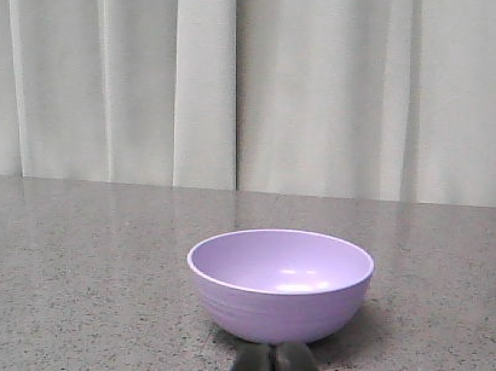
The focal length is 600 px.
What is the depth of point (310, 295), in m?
0.366
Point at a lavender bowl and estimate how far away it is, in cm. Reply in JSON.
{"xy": [260, 305], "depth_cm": 36.9}
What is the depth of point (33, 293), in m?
0.496
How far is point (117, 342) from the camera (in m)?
0.417
